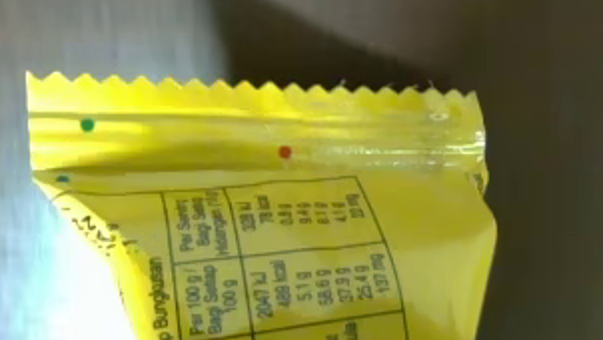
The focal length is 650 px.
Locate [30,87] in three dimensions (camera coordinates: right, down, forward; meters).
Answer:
(-0.030, -0.009, 0.073)

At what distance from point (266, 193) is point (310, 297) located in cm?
1.3

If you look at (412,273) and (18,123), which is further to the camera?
(18,123)

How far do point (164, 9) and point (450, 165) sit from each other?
0.146 feet

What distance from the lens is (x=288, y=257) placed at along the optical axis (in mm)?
71

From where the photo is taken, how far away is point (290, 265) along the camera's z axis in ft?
0.230

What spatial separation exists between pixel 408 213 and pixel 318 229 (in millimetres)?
11

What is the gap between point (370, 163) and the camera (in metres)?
0.080

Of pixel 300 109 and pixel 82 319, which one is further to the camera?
pixel 82 319

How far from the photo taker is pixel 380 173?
0.262 feet

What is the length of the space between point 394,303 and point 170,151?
31 mm

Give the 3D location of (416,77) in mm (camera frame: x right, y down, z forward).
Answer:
(16, -13, 87)

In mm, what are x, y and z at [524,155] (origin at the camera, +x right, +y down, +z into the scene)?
(30, -2, 87)

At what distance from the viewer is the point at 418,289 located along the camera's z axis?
0.071m

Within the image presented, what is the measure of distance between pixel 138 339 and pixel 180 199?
15 millimetres

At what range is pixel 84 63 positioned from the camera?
94 millimetres

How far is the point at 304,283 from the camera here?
0.070 metres

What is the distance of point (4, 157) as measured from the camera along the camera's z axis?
0.101 m

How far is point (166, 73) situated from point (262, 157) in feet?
0.078

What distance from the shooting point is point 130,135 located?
0.075 metres

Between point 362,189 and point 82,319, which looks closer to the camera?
point 362,189
